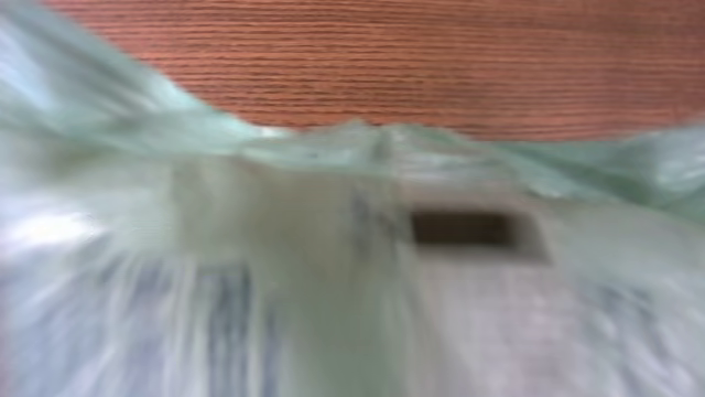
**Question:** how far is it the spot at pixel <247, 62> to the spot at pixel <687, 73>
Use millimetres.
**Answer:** 219 millimetres or so.

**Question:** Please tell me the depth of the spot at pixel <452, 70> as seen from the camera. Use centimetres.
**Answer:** The depth is 16.5 centimetres.

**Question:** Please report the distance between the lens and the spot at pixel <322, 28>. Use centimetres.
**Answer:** The spot at pixel <322, 28> sits about 15.5 centimetres away.

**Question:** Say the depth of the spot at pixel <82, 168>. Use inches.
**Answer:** Roughly 5.1 inches.

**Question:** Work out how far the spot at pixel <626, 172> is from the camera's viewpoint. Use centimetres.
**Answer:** Close to 17.6 centimetres.

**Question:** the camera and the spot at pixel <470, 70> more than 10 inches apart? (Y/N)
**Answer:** N

